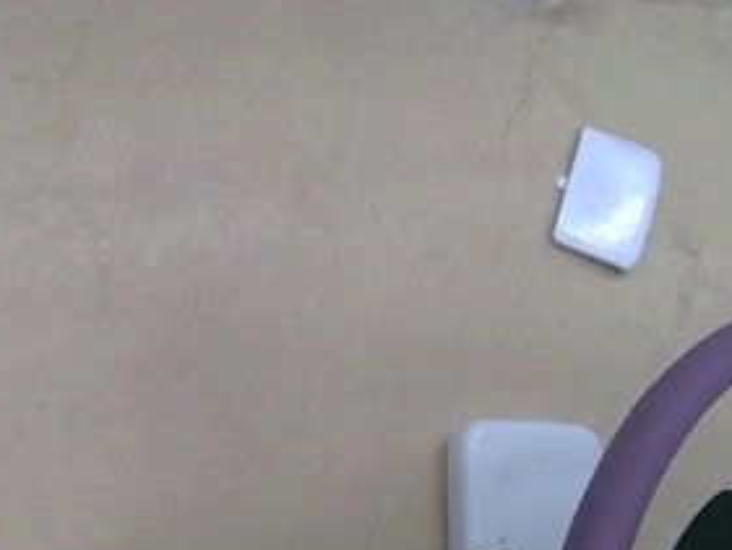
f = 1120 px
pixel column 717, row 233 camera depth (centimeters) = 47
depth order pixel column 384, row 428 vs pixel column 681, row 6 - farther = pixel column 681, row 6
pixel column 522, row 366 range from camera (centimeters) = 42
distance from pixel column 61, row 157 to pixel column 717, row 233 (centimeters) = 25
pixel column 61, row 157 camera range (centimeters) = 37
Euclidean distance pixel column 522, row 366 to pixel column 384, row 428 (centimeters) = 6
